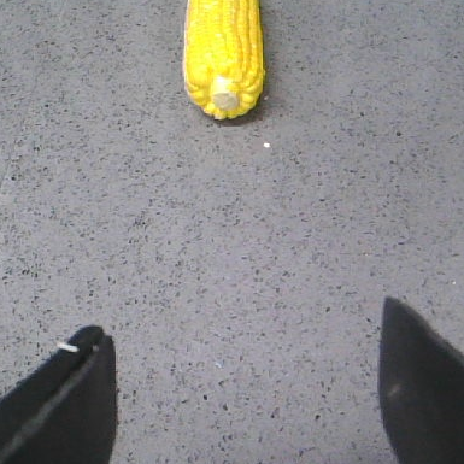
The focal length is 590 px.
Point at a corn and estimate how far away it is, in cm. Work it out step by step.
Location: (223, 30)
Edge pixels: (186, 26), (260, 26)
Apparent span = 260 - 186 = 74 px
Real span ≈ 4.7 cm
Depth = focal length * real span / apparent span = 590 * 4.7 / 74 = 37.5 cm
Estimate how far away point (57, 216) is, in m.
0.333
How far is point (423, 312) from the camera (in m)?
0.298
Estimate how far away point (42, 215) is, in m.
0.334
